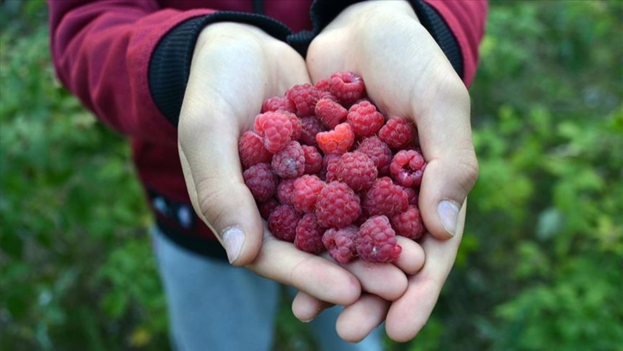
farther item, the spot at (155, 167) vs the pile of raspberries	The spot at (155, 167).
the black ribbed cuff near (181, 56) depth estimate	47.1 cm.
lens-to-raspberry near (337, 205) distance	43.0 cm.
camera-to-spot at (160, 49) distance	47.3 cm.
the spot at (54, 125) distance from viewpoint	60.7 cm.
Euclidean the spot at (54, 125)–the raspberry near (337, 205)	24.7 cm.
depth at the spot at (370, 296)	41.8 cm.
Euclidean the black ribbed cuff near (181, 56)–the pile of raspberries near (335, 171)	9.2 cm.
